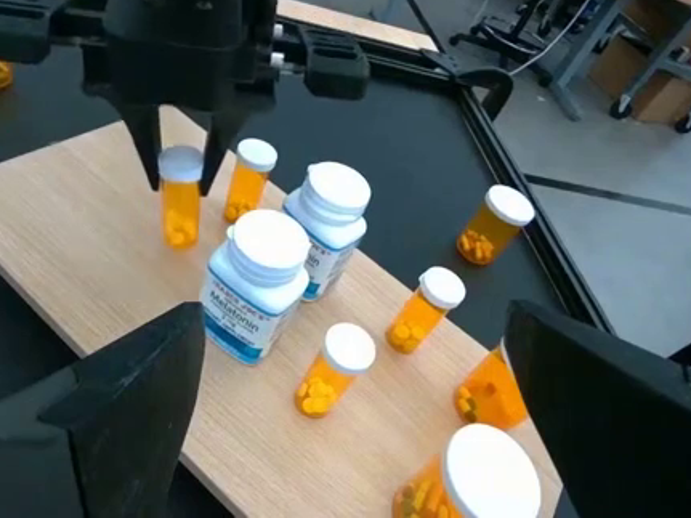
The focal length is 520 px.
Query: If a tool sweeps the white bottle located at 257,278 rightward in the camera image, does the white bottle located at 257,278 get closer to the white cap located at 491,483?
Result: yes
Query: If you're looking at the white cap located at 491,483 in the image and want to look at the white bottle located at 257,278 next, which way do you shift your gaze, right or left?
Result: left
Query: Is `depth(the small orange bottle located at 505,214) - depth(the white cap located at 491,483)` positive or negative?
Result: positive
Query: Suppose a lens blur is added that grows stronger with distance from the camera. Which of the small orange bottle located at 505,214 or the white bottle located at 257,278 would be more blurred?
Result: the small orange bottle
